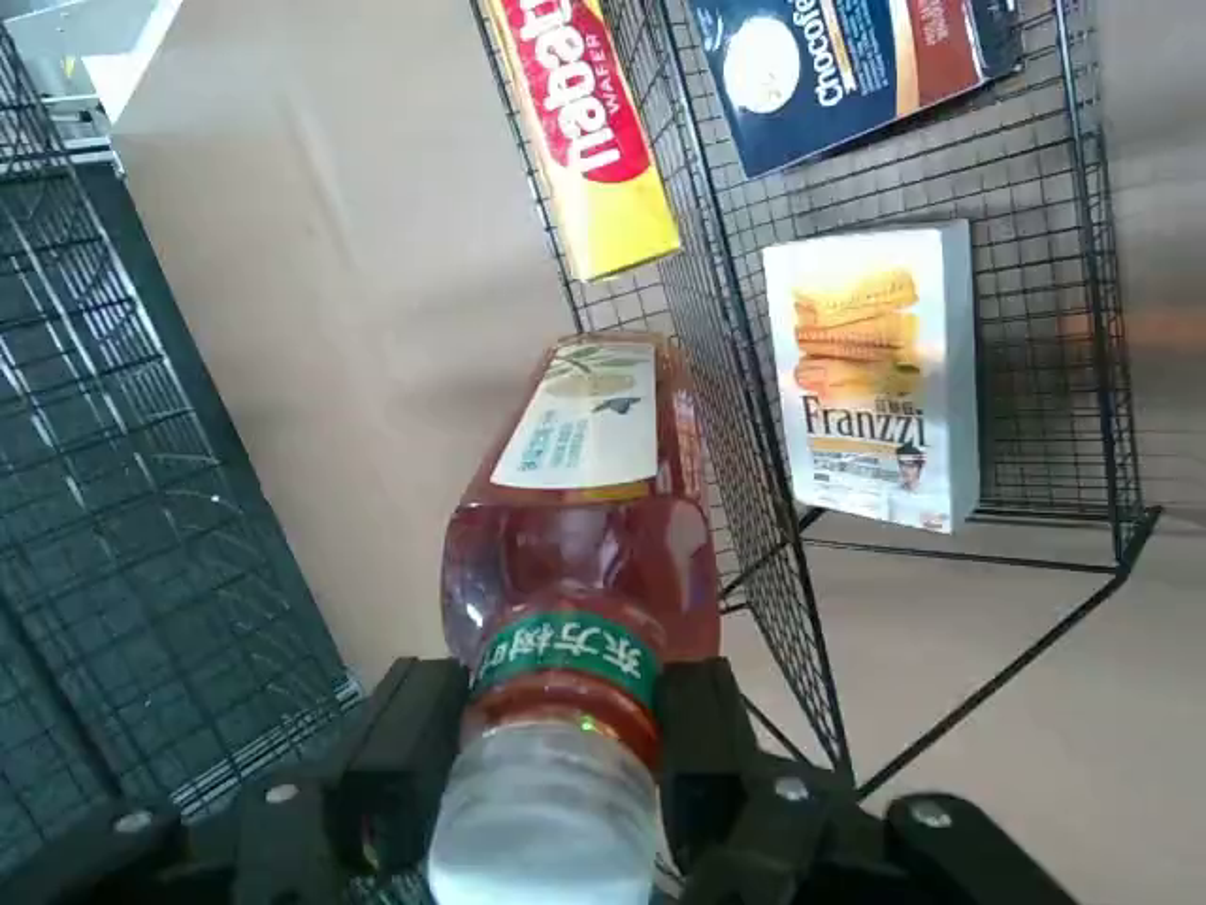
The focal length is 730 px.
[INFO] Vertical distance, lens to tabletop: 391 millimeters
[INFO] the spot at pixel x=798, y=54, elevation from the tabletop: 66 millimeters
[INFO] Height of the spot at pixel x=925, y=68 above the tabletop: 62 millimeters
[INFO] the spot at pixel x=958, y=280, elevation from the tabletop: 32 millimeters
